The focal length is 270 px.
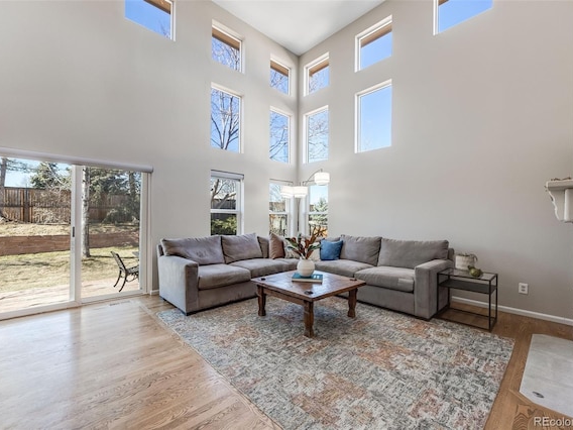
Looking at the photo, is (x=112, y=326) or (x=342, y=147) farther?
(x=342, y=147)

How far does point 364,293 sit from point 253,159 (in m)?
3.23

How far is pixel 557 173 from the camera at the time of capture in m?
3.11

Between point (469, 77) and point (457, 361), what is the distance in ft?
11.7

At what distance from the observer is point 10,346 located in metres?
2.31

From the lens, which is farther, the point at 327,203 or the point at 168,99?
the point at 327,203

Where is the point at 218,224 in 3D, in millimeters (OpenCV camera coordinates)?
(-1269, 178, 4950)

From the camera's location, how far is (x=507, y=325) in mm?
3020

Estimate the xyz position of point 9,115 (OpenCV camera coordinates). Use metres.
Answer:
(-3.04, -1.09, 2.84)

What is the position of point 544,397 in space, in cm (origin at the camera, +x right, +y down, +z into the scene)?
(168, 119, 183)

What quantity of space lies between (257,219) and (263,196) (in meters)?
0.50

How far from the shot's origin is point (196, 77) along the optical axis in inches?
177

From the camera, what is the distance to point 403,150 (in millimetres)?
4352

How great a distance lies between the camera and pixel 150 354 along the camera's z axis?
2.26m

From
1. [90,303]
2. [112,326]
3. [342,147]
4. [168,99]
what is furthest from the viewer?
[342,147]

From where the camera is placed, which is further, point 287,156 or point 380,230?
point 287,156

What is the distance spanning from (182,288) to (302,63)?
547 cm

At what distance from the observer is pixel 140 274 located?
12.9 ft

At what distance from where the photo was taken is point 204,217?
15.1 feet

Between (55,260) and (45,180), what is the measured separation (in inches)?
39.4

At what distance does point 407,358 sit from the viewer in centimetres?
226

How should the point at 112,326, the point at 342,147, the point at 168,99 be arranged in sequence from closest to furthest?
the point at 112,326
the point at 168,99
the point at 342,147

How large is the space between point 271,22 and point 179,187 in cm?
363
